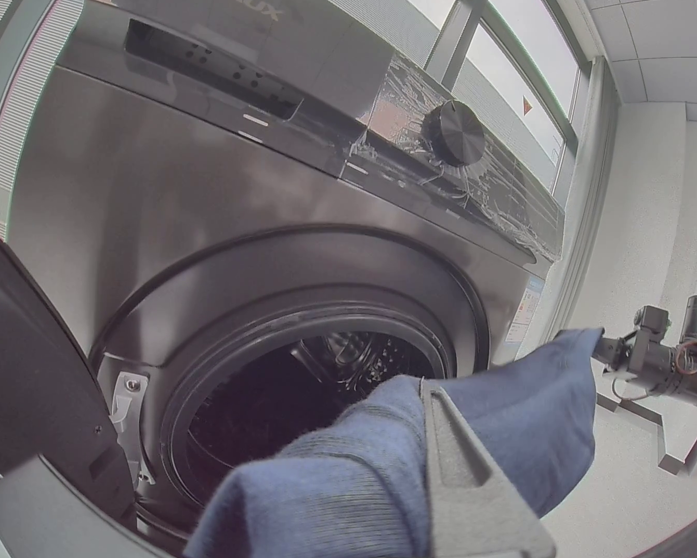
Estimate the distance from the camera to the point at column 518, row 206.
10.3 inches
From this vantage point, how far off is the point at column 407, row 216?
8.2 inches
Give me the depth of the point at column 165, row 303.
6.6 inches
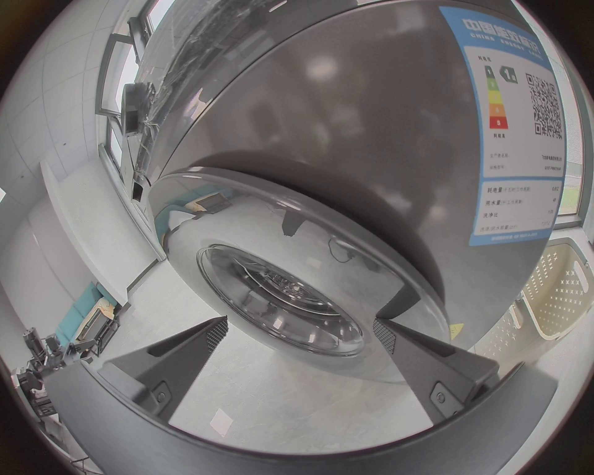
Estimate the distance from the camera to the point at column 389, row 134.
2.1 inches
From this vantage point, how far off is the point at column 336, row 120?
2.4 inches
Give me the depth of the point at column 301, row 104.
2.4 inches
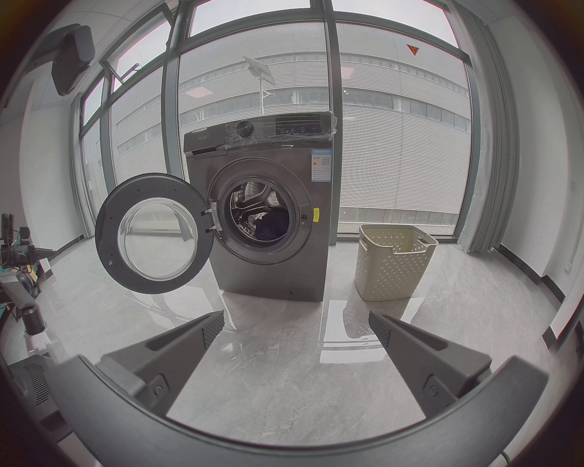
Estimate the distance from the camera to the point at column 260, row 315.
28.3 inches
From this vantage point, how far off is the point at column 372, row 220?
52.3 inches
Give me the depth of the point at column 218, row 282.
32.5 inches
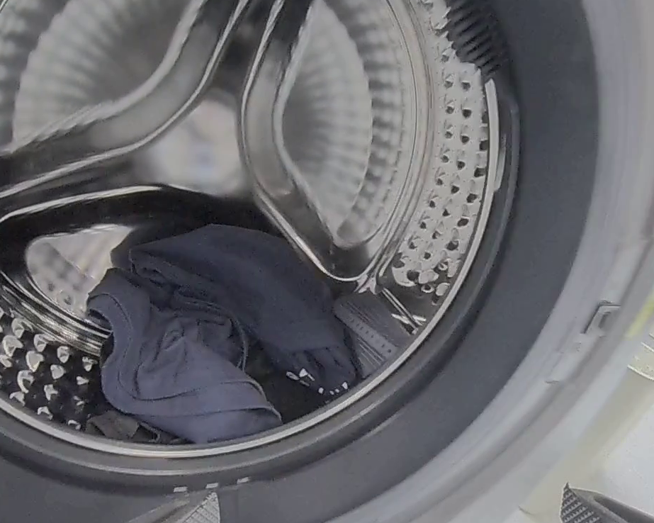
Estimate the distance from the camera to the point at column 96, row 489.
6.3 inches
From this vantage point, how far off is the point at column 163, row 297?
11.0 inches
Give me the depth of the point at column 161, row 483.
7.2 inches
